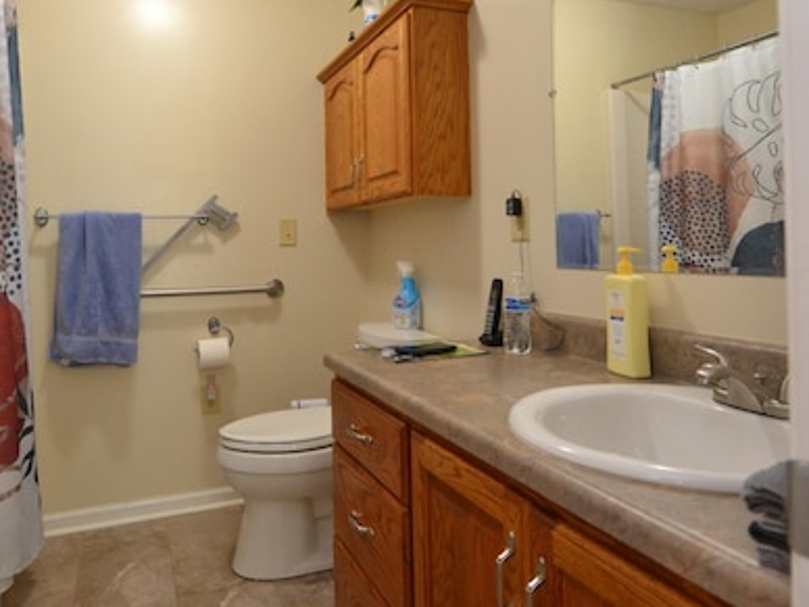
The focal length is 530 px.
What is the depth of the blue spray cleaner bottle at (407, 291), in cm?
202.3
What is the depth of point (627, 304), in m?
1.076
